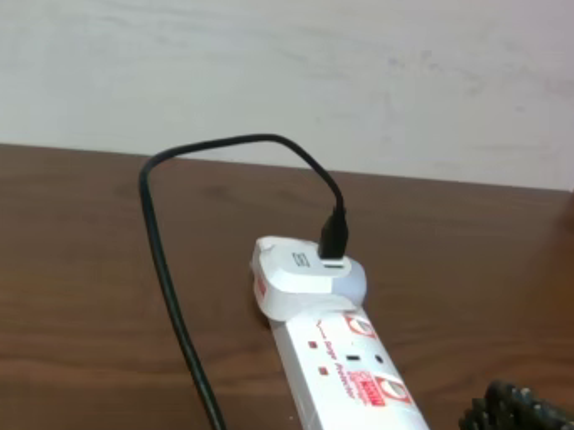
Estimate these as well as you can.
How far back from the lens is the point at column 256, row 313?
38.6 centimetres
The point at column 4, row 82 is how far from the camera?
52.9 centimetres
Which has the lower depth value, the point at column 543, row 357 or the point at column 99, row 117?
The point at column 543, row 357
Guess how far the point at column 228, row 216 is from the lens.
50.3 centimetres
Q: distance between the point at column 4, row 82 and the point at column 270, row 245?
35.9 centimetres
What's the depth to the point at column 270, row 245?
37.4 centimetres
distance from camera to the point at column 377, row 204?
58.9 centimetres
